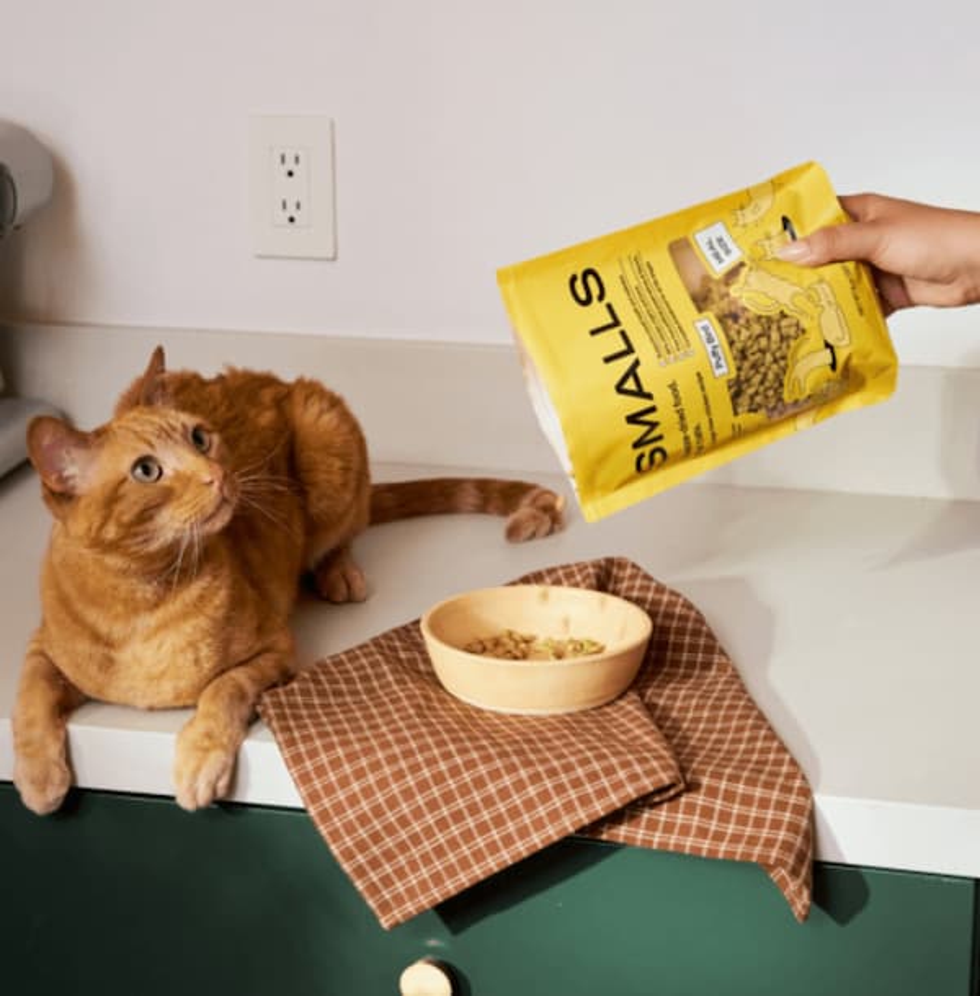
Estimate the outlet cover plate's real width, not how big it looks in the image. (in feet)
0.2 ft.
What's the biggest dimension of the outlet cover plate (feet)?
0.4 ft.
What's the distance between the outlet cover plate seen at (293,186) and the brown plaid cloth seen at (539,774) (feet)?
2.3 ft.
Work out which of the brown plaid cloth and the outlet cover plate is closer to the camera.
The brown plaid cloth.
